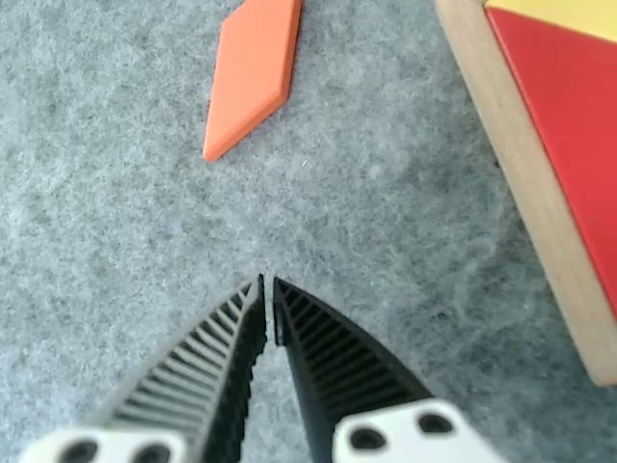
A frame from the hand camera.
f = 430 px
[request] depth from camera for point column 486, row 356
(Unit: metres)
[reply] about 0.13 m
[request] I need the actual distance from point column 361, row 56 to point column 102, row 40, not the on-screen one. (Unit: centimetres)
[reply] about 10 cm
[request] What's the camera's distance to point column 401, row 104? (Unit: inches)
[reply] about 5 in
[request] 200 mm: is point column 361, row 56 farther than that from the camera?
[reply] no
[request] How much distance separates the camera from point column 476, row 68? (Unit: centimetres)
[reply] about 12 cm
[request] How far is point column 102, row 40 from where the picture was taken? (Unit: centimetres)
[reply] about 17 cm
